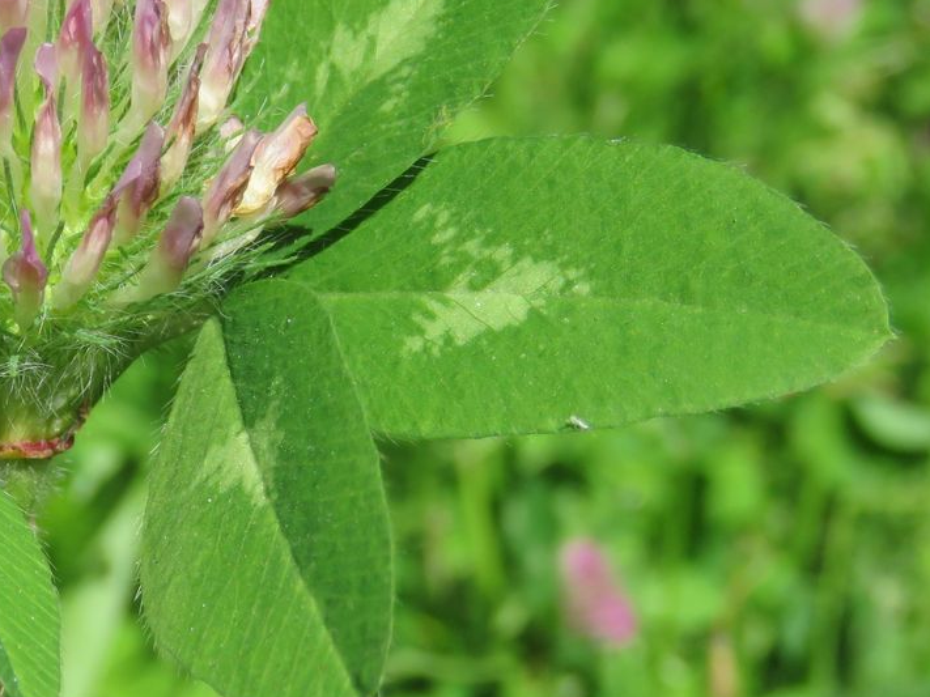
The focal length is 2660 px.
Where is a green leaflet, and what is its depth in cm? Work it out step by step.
Pixel: (587, 292)
Edges: (296, 281), (873, 287)
Apparent size = √((873 - 296)² + (287 - 281)²) = 577 px
Physical size ≈ 2.4 cm
Distance from the camera = focal length · physical size / apparent size = 2660 · 2.4 / 577 = 11.1 cm
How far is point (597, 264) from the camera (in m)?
0.111
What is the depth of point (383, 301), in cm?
11.6
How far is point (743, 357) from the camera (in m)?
0.106
